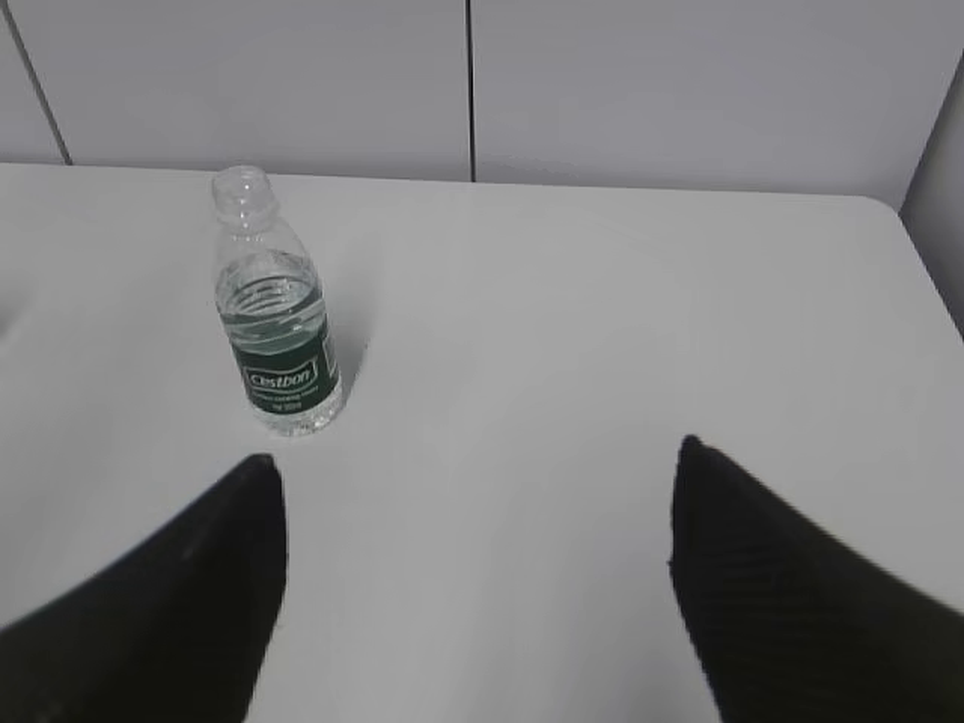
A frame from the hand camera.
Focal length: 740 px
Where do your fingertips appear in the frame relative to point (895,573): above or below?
Above.
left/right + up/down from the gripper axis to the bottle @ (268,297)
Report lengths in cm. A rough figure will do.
Left by 11 cm; down by 8 cm.
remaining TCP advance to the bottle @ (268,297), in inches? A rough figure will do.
About 11 in.
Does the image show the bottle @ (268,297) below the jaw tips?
No.
